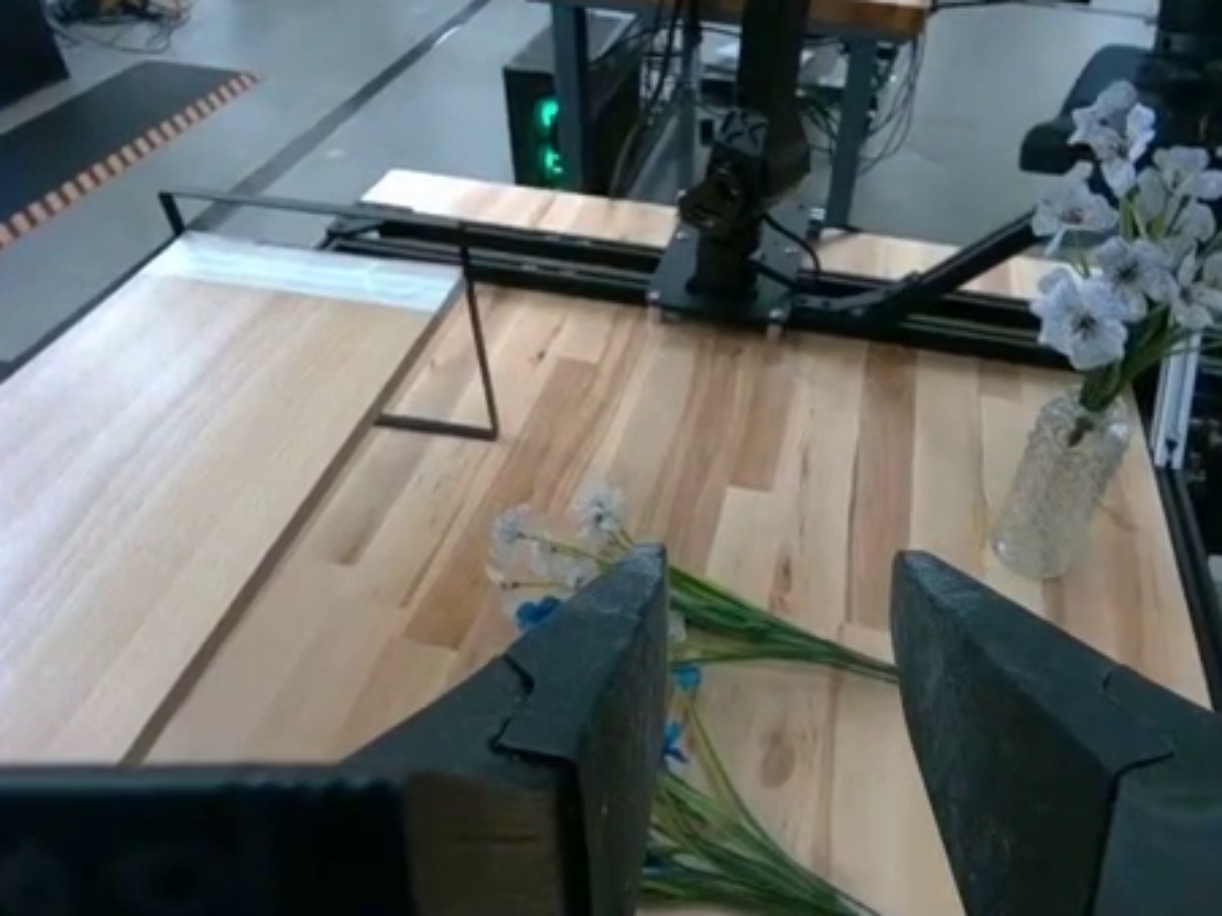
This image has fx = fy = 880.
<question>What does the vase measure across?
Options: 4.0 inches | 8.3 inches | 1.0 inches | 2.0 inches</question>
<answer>2.0 inches</answer>
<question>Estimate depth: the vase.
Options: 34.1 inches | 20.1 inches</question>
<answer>20.1 inches</answer>
